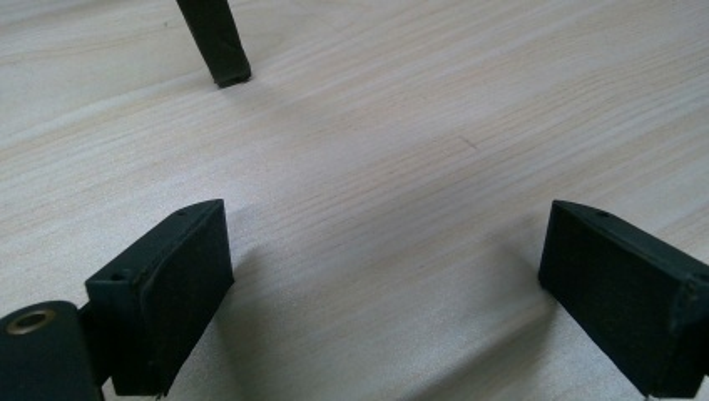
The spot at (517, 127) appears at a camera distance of 15 centimeters.
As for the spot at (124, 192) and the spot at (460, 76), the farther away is the spot at (460, 76).
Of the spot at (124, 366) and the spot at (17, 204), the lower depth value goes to the spot at (124, 366).
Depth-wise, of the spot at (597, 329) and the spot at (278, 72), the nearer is the spot at (597, 329).
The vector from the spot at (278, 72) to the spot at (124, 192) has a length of 8 centimeters.
